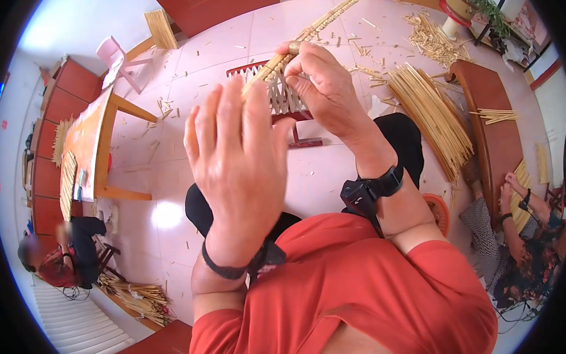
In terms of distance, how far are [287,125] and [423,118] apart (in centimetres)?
85.7

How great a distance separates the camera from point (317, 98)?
0.198 m

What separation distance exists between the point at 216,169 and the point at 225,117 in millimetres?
41

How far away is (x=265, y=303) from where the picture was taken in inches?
8.87

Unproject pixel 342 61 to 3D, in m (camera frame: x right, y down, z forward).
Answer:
(0.318, -0.613, 0.852)

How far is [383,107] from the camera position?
2.557ft

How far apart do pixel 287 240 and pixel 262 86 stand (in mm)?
332

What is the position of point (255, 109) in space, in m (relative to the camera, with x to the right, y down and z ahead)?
(-0.021, -0.051, 0.139)

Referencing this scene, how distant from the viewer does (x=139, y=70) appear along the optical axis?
1173 millimetres

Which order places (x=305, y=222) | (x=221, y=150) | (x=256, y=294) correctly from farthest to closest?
(x=305, y=222) > (x=256, y=294) > (x=221, y=150)

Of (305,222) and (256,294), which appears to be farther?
(305,222)

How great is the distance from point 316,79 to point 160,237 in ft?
3.844

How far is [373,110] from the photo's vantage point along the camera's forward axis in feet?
2.575

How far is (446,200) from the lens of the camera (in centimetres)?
67.2

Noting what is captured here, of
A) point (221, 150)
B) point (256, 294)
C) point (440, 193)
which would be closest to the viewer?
point (221, 150)

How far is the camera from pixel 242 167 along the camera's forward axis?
0.137m

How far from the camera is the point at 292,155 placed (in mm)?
809

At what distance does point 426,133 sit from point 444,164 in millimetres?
179

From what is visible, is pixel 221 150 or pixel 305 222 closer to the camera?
pixel 221 150

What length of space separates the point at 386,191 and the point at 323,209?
0.572 m

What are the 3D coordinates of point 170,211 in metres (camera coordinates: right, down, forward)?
(-0.688, 0.220, 1.020)

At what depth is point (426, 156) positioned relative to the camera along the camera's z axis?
71.7 cm
